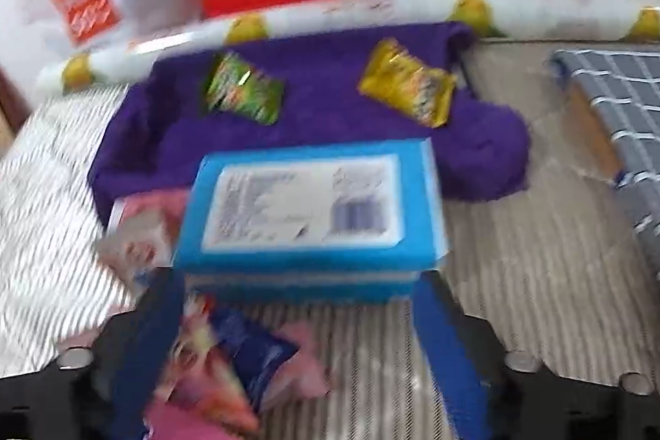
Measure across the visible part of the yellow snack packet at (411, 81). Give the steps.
Actual size ~ 4.8 cm
Edges: (397, 110), (421, 62)
Size in pixels = sqrt((421 - 397)**2 + (110 - 62)**2) = 54 px
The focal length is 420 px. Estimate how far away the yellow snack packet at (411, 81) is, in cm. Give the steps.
Depth = focal length * actual size / size in pixels = 420 * 4.8 / 54 = 37.3 cm
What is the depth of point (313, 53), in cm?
45.2
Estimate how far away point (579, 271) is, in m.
0.24
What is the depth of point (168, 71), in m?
0.47
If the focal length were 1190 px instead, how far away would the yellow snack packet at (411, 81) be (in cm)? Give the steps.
Depth = focal length * actual size / size in pixels = 1190 * 4.8 / 54 = 105.8 cm
